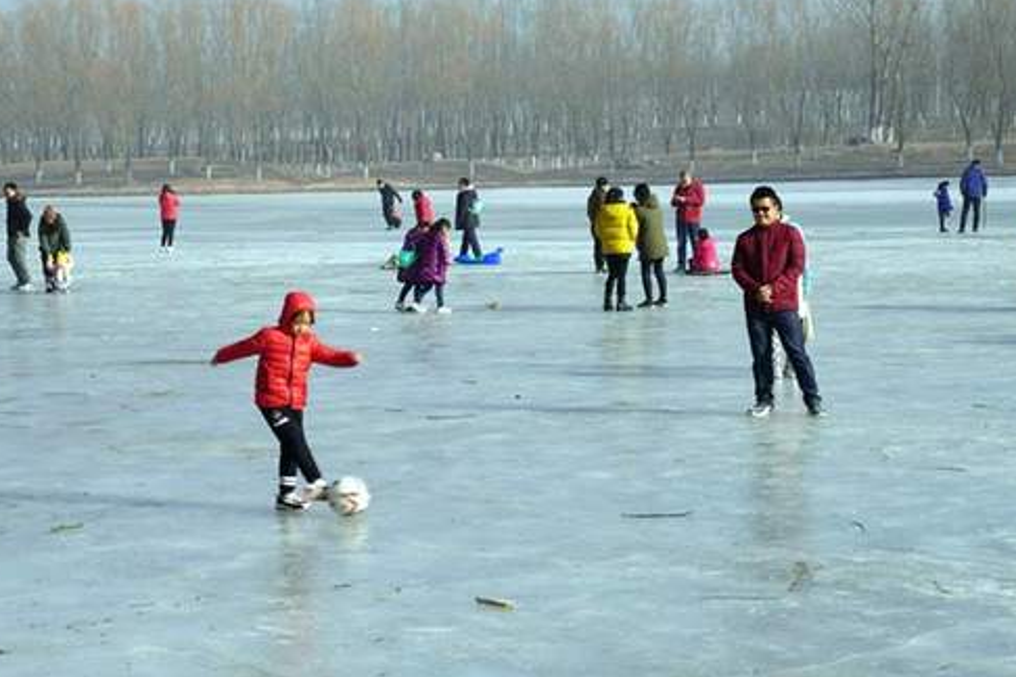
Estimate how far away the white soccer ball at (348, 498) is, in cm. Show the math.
Edges: (327, 496), (371, 496)
True size ~ 20.3 cm
Apparent size = 371 - 327 = 44 px
Focal length ~ 1930 px
Depth = focal length * true size / apparent size = 1930 * 20.3 / 44 = 890.4 cm
